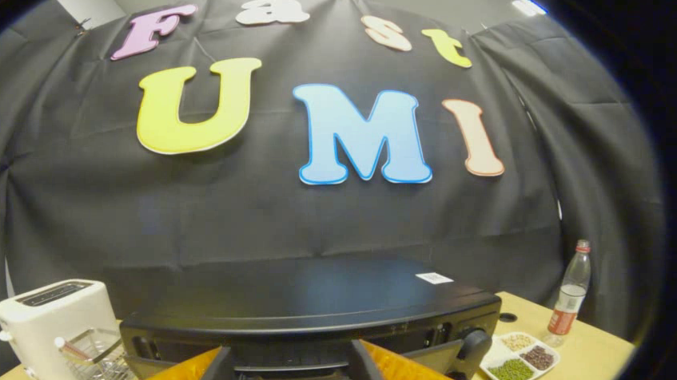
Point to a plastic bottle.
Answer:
(570, 300)

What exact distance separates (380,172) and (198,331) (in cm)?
59.0

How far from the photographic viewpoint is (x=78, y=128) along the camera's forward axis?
431 millimetres

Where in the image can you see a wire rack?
(98, 361)

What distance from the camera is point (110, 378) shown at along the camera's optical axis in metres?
0.139

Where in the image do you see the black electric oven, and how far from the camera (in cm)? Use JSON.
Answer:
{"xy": [314, 296], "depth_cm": 22.7}

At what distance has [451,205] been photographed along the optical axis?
0.690m

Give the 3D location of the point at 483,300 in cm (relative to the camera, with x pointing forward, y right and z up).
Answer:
(19.4, 14.5, -10.6)

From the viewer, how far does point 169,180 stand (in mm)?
505

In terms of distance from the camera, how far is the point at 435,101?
78.4 cm

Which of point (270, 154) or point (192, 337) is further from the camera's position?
point (270, 154)

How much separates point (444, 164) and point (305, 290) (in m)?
0.631

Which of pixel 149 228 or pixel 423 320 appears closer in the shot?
pixel 423 320

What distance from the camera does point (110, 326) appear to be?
25.2 centimetres

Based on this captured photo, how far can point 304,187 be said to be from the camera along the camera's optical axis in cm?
60.2

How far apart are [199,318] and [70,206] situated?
2.035 feet

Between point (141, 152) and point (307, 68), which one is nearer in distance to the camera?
point (141, 152)

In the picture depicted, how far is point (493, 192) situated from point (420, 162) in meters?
0.302

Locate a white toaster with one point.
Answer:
[50, 328]

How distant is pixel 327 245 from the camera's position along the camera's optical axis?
1.946ft

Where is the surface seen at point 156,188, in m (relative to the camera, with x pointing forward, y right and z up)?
(0.490, -0.420, 0.023)
